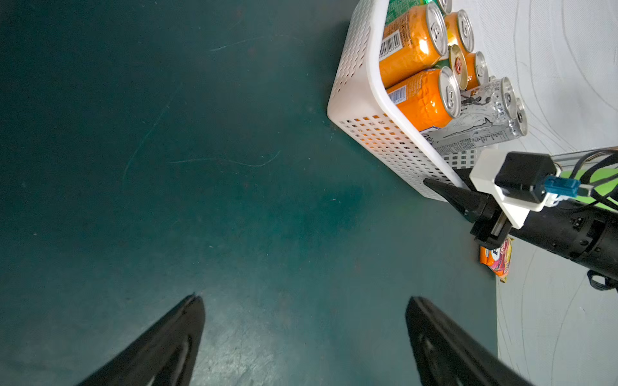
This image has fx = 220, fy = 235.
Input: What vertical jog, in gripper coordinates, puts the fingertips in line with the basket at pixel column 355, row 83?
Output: 7.7 cm up
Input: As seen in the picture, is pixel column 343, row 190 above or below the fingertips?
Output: Above
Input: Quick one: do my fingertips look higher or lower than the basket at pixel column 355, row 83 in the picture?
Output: Lower
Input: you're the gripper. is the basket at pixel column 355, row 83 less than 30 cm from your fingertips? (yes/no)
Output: Yes
